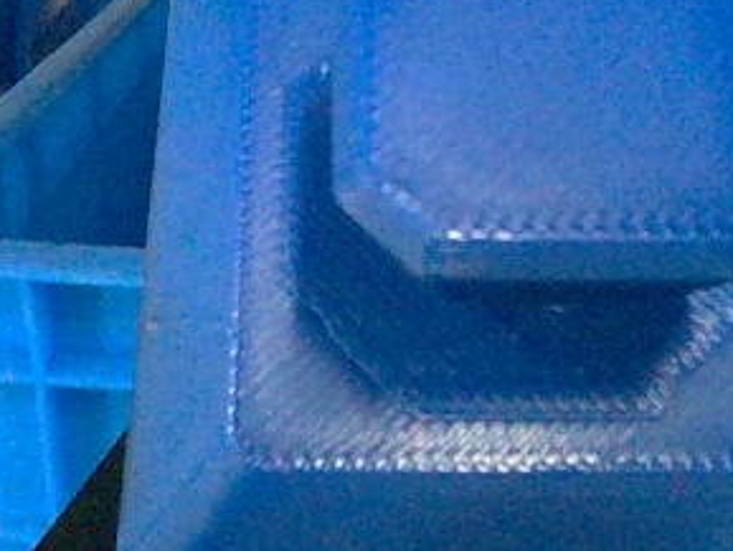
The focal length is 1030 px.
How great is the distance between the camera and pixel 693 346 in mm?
63

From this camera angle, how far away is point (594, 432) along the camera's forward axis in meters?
0.060

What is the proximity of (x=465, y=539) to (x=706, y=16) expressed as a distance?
35 millimetres

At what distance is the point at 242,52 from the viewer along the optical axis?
0.223 feet

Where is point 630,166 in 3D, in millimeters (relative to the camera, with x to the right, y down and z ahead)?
(14, -6, 56)

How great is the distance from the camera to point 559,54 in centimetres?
6.0

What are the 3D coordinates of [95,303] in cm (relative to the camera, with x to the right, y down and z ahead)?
(-5.7, 0.6, 21.8)

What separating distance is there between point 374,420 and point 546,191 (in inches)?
0.64

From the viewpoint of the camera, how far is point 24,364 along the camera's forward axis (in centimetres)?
22.2

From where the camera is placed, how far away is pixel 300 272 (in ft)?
0.201

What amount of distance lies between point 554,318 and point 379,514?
15mm

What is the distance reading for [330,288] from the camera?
6.1cm

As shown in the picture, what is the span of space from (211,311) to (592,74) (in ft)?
0.087

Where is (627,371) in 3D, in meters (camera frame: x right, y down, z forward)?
(0.015, 0.006, 0.061)

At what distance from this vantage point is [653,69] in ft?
0.195

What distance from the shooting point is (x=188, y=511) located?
6.2 cm

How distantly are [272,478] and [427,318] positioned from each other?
13 millimetres

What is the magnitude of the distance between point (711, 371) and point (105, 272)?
16.0 centimetres
